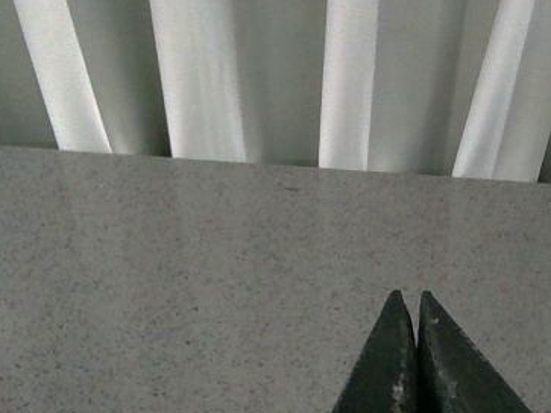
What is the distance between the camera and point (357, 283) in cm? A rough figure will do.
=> That's 47 centimetres.
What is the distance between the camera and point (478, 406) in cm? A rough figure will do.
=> That's 7 centimetres.
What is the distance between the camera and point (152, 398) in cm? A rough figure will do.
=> That's 39 centimetres.
